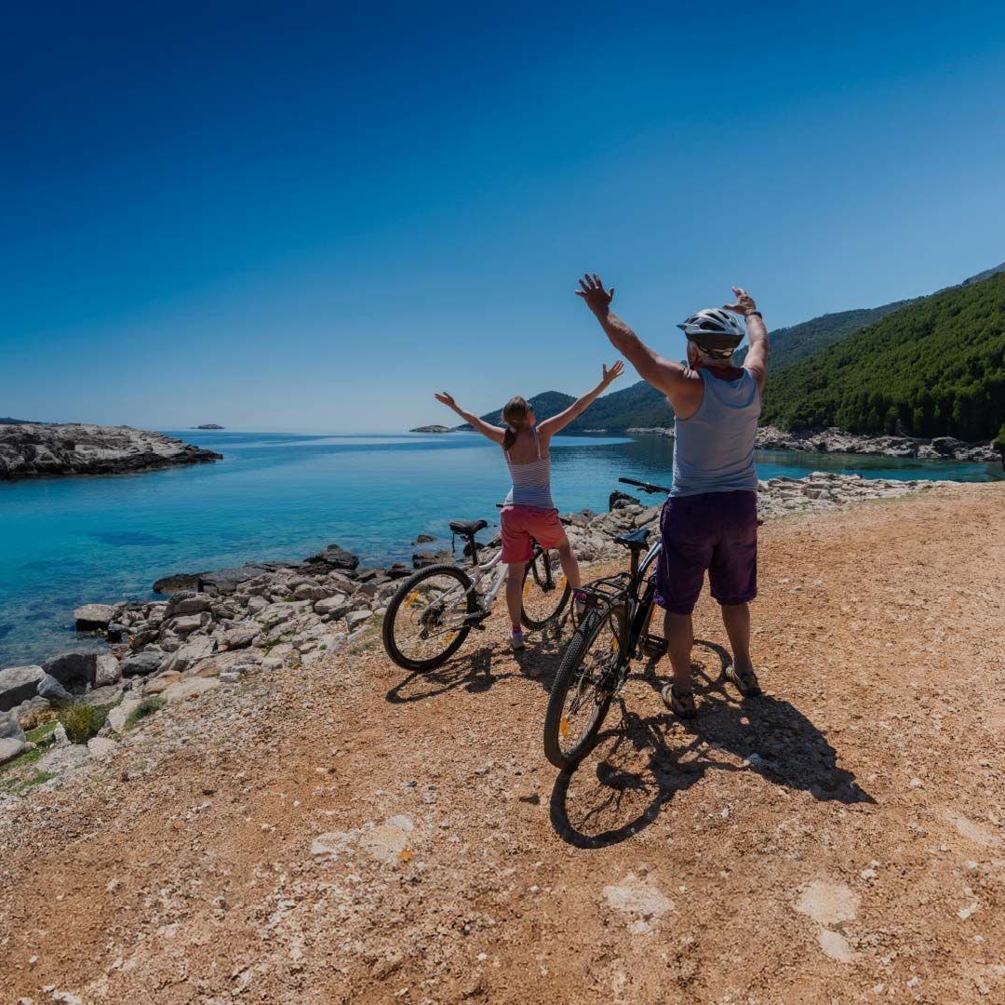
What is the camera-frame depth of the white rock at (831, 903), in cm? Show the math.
Opposite edges: (794, 904), (859, 904)
Physical size across the line of sight ≈ 30.0 cm
Size in pixels = 859 - 794 = 65 px
Focal length ≈ 630 px
Distance = focal length * physical size / size in pixels = 630 * 30.0 / 65 = 290.8 cm
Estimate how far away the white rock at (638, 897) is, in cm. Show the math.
Opposite edges: (603, 888), (674, 907)
Physical size across the line of sight ≈ 35.2 cm
Size in pixels = sqrt((674 - 603)^2 + (907 - 888)^2) = 73 px
Distance = focal length * physical size / size in pixels = 630 * 35.2 / 73 = 303.8 cm
